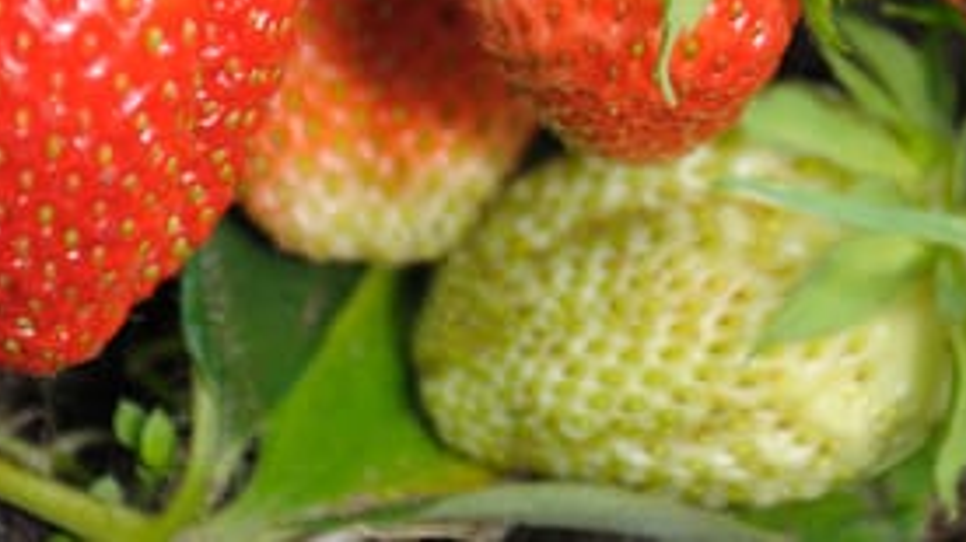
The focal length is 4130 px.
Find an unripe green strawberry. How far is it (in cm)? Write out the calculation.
Position in the image: (666, 337)
Opposite edges: (428, 295), (946, 386)
Apparent size = √((946 - 428)² + (386 - 295)²) = 526 px
Real size ≈ 4.4 cm
Depth = focal length · real size / apparent size = 4130 · 4.4 / 526 = 34.5 cm
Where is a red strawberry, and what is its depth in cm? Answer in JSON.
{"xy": [54, 71], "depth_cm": 29.0}
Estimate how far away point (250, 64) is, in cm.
30.3
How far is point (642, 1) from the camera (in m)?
0.309
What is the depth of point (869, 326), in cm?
33.9
